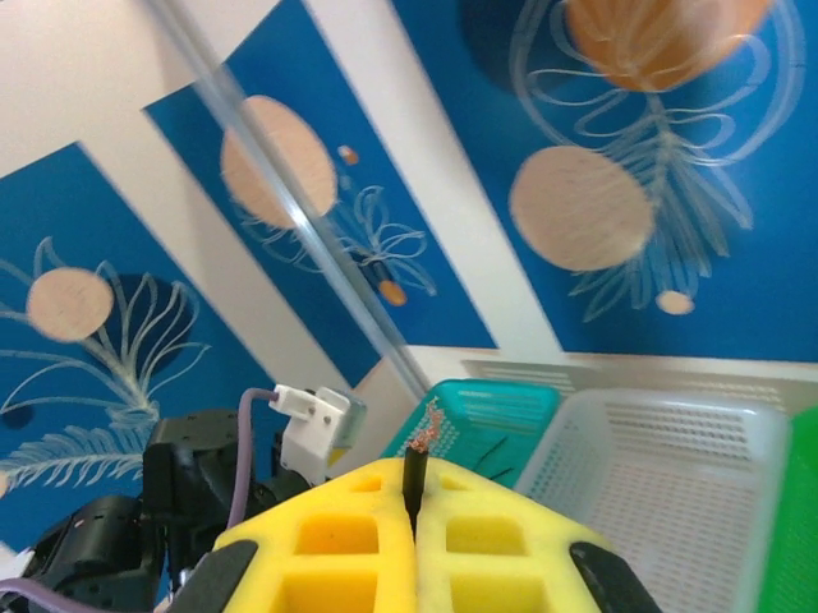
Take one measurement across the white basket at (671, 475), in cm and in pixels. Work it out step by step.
Real size ≈ 26.3 cm
Edges: (522, 471), (773, 520)
Apparent size = sqrt((773 - 522)^2 + (520 - 471)^2) = 256 px
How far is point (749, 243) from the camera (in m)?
0.493
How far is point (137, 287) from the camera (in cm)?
76.9
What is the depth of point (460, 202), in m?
0.699
